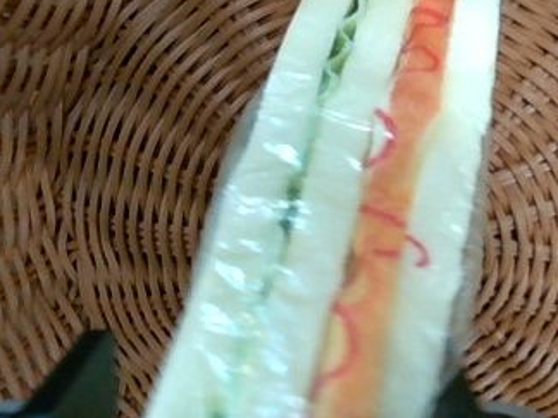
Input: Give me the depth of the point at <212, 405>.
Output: approx. 4.9 in
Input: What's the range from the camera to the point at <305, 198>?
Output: approx. 5.5 in
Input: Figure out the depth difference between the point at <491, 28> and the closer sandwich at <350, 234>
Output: approx. 0.9 in
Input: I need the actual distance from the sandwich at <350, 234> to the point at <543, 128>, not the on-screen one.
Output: approx. 3.8 in
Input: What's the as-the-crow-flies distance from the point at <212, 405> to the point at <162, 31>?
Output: approx. 4.9 in
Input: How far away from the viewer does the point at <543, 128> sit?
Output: approx. 7.8 in
